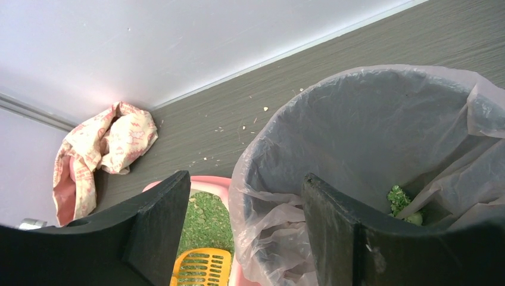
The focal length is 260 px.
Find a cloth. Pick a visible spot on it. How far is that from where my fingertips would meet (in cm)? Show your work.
Where the fingertips would meet: at (244, 177), depth ≈ 14.9 cm
Cloth: at (114, 137), depth ≈ 70.9 cm
Forward = object depth - fingertip depth = 70.9 - 14.9 = 56.0 cm
Right of the fingertips ≈ -37.0 cm
Down from the fingertips ≈ -4.3 cm
Distance = √(forward² + right² + down²) = √(56.0² + (-37.0)² + (-4.3)²) = 67.3 cm
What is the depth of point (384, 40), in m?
0.524
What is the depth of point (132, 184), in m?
0.734
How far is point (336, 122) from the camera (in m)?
0.285
